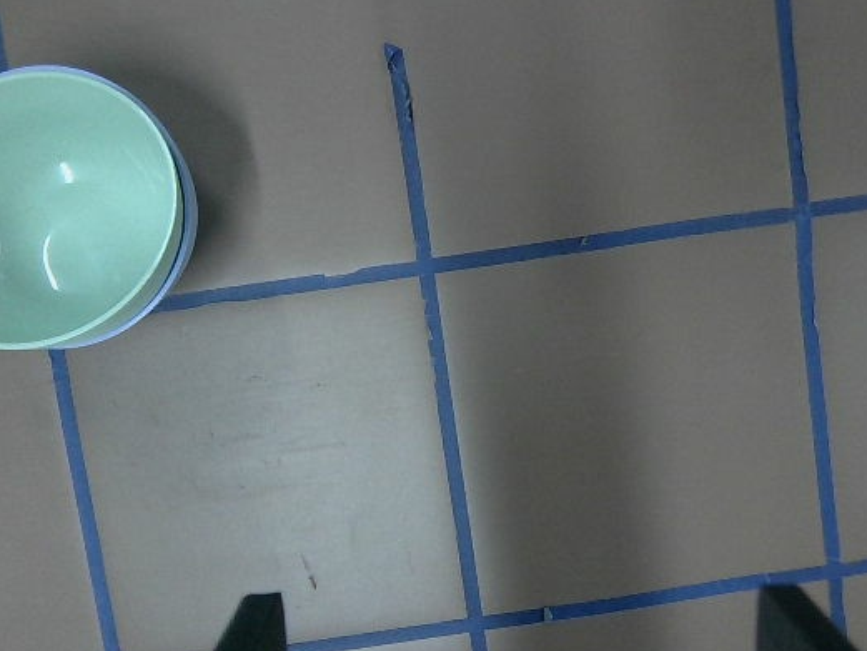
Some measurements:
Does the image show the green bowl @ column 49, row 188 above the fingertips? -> yes
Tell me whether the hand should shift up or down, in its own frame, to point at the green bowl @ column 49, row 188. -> up
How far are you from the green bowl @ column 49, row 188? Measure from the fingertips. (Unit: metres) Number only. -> 0.425
